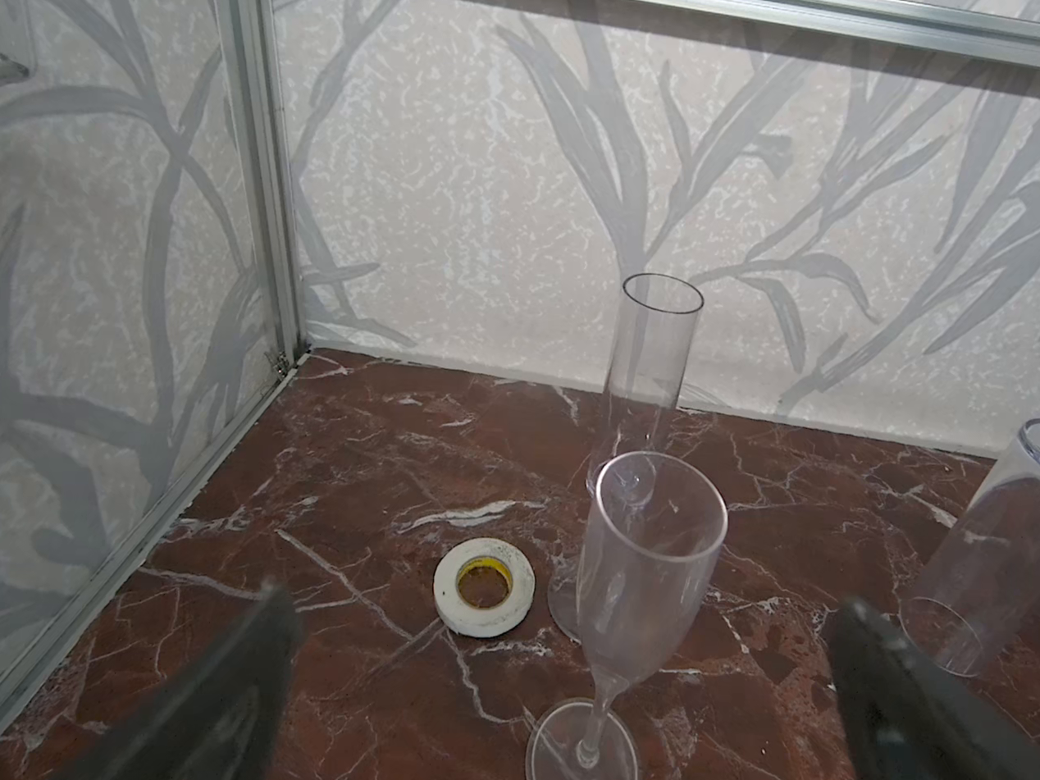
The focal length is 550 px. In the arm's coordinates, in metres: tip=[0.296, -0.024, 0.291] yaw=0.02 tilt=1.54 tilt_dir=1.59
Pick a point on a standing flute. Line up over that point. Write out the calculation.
Standing flute: at (644, 577)
Going straight down, the gripper lands: below the image
Error right in the image ≈ 0.048 m
Error up in the image ≈ 0.081 m
Image right, in the arm's axes = (cos(yaw), sin(yaw)) = (cos(0.02), sin(0.02)) = (1.000, 0.020)
Image up, in the arm's axes = (-sin(yaw), cos(yaw)) = (-0.020, 1.000)
Move = error right * image right + error up * image up = 0.048 * (1.000, 0.020) + 0.081 * (-0.020, 1.000) = (0.046, 0.082) m
New position = tip + move = (0.296, -0.024) + (0.046, 0.082) = (0.342, 0.058) m
Distance to move = sqrt(0.046^2 + 0.082^2) = 0.094 m
Already lined up (within 0.02 m)? 0.094 >= 0.02, so no
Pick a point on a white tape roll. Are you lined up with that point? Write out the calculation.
White tape roll: at (484, 587)
Going straight down, the gripper lands: below the image
Error right in the image ≈ -0.010 m
Error up in the image ≈ 0.215 m
Image right, in the arm's axes = (cos(yaw), sin(yaw)) = (cos(0.02), sin(0.02)) = (1.000, 0.020)
Image up, in the arm's axes = (-sin(yaw), cos(yaw)) = (-0.020, 1.000)
Move = error right * image right + error up * image up = -0.010 * (1.000, 0.020) + 0.215 * (-0.020, 1.000) = (-0.014, 0.215) m
New position = tip + move = (0.296, -0.024) + (-0.014, 0.215) = (0.282, 0.191) m
Distance to move = sqrt((-0.014)^2 + 0.215^2) = 0.215 m
Lined up (within 0.02 m)? 0.215 >= 0.02, so no
